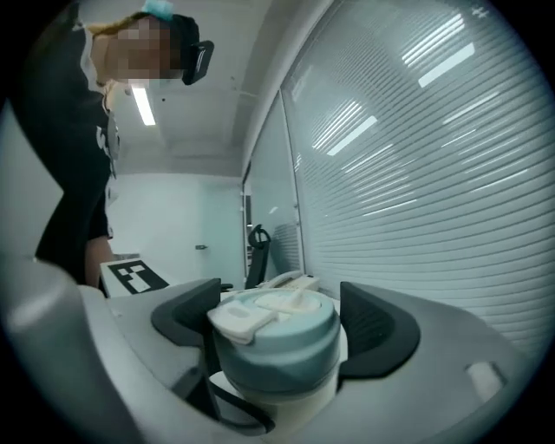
Q1. Taking 100 centimetres as the threshold, is the spot at pixel 199,177 beyond it from the camera?
A1. Yes

Q2. Could you estimate how much farther the spot at pixel 189,114 is from the camera than the spot at pixel 299,225?
A2. Close to 120 centimetres.

Q3. Straight-line distance, the spot at pixel 189,114 to the spot at pixel 199,177?
A3. roughly 134 centimetres

Q4. How far is the spot at pixel 196,190 from where the picture was taken?
A4. The camera is 234 centimetres from the spot at pixel 196,190.

Q5. Camera distance of the spot at pixel 217,227?
A5. I'd estimate 234 centimetres.

Q6. Is the spot at pixel 189,188 less than 500 centimetres from the camera?
A6. Yes

